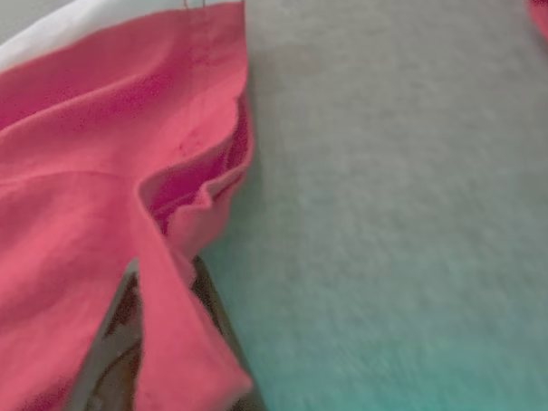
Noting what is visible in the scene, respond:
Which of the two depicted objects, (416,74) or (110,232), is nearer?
(110,232)

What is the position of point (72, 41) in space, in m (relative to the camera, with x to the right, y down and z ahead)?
(-0.064, -0.054, 0.136)

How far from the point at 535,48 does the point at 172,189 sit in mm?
101

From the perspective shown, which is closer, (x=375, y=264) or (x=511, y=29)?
(x=375, y=264)

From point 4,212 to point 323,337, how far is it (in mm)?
85

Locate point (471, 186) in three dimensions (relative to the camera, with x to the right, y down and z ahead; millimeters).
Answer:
(42, -4, 111)

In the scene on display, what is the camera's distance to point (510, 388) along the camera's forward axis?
0.086 metres

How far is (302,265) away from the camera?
0.103 meters

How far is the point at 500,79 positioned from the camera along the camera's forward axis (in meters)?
0.129

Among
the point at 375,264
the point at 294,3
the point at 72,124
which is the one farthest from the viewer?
the point at 294,3

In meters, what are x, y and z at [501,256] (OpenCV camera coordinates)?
(0.044, 0.010, 0.100)

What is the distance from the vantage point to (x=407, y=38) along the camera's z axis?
0.144m

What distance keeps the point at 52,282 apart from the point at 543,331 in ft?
0.320

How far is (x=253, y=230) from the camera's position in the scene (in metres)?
0.109

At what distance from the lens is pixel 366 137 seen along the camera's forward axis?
4.84 inches

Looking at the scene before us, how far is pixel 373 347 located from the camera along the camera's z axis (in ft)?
0.301

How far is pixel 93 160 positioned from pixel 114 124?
14 millimetres

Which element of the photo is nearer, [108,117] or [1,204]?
[1,204]

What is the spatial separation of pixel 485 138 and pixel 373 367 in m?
0.061

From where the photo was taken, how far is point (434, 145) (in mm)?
119

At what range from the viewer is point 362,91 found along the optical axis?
0.133 m

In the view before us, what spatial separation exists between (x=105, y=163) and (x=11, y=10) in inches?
6.80

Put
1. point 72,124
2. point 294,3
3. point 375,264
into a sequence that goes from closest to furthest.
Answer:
point 375,264, point 72,124, point 294,3
